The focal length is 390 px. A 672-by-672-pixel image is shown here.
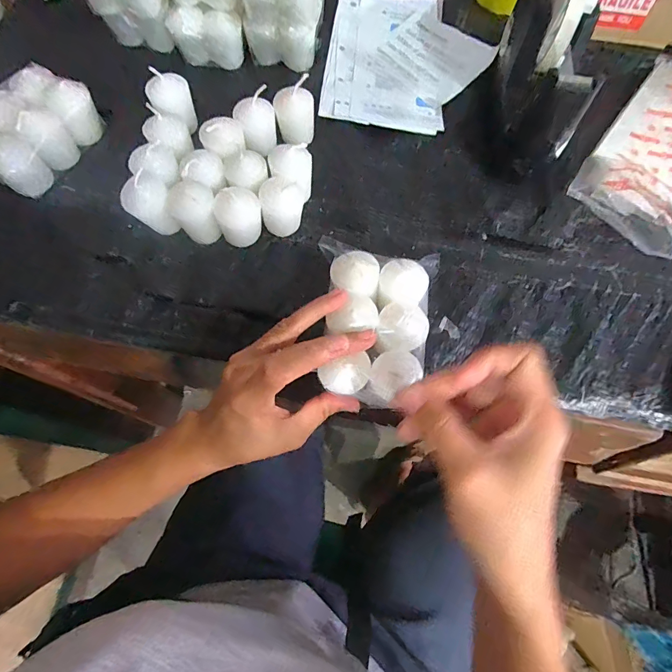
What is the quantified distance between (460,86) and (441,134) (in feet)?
0.23

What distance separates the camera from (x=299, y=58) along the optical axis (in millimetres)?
429

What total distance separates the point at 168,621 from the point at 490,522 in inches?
7.69

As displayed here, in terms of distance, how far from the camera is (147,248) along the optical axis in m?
0.35

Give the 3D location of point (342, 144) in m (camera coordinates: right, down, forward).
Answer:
(0.006, -0.191, 0.395)

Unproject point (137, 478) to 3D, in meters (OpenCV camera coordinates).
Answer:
(-0.152, 0.109, 0.297)

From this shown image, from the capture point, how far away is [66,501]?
294 mm

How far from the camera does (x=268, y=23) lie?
15.83 inches

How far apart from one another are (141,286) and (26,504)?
0.19 metres

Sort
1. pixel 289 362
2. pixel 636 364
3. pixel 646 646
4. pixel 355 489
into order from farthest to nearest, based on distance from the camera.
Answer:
pixel 355 489, pixel 646 646, pixel 636 364, pixel 289 362

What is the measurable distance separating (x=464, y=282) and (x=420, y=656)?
40.1cm

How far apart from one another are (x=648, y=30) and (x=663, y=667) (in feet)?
3.32

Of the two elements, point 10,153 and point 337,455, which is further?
point 337,455

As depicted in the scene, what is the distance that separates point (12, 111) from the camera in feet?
1.12

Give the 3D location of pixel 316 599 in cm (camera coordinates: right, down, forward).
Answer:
(-1.9, 26.9, 39.2)

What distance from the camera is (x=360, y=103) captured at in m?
0.41

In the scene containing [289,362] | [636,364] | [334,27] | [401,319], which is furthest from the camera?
[334,27]

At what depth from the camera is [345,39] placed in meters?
0.45

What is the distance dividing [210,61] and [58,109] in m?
0.17

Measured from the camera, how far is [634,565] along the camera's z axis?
3.065ft

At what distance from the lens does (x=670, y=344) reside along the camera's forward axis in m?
0.33

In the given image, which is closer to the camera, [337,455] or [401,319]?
[401,319]

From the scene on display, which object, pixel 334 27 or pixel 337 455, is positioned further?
pixel 337 455
